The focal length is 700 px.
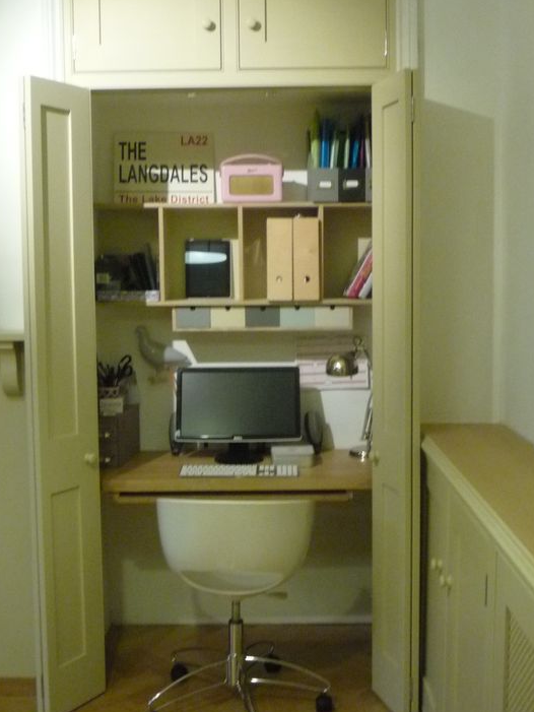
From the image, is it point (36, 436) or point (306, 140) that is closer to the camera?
point (36, 436)

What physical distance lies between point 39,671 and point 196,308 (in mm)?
1390

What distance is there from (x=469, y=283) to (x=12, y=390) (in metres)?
1.70

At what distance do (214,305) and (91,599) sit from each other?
3.84 ft

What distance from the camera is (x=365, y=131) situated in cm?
263

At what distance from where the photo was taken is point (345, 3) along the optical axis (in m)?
2.40

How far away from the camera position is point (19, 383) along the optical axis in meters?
2.54

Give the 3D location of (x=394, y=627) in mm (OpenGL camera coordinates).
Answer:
(440, -934, -2413)

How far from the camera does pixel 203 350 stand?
9.58 feet

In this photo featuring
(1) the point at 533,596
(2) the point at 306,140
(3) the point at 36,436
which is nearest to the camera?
(1) the point at 533,596

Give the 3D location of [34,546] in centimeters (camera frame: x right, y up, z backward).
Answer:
(-79, -65, -241)

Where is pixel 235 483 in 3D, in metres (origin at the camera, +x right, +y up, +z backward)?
(-0.11, -0.45, -2.49)

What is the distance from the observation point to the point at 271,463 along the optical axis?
268cm

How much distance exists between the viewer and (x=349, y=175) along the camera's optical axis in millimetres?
2594

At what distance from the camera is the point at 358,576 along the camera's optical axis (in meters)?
2.99

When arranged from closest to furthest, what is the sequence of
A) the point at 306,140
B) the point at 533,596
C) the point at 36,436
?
1. the point at 533,596
2. the point at 36,436
3. the point at 306,140

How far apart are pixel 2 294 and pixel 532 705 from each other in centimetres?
214

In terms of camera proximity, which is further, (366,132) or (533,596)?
(366,132)

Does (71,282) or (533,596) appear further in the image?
(71,282)

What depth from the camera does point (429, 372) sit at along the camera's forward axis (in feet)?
8.43

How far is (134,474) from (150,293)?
686 mm

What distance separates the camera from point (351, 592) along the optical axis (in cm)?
300

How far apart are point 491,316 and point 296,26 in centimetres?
124
